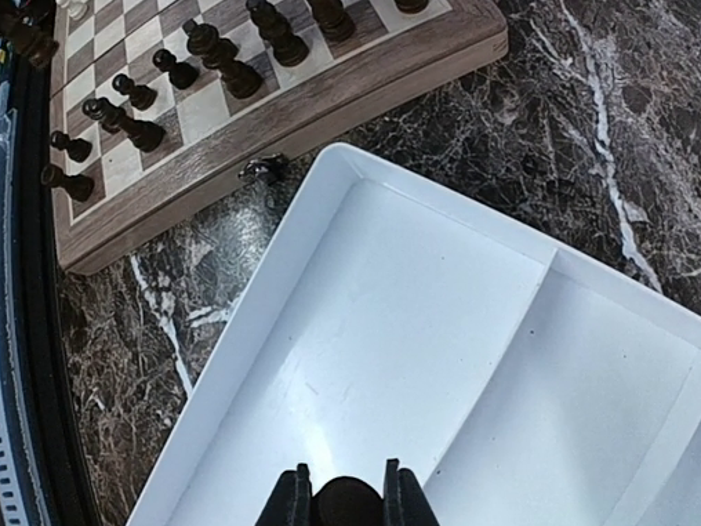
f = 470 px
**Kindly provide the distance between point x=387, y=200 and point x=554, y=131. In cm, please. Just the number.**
8.7

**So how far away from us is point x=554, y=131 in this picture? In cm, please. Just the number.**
20.4

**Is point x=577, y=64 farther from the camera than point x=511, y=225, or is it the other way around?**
point x=577, y=64

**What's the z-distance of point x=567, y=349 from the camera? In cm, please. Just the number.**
18.2

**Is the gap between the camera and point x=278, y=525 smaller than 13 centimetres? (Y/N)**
Y.

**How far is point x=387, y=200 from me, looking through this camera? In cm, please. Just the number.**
22.0

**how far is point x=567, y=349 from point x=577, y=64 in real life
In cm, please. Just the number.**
14.0

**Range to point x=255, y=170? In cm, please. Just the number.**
23.3

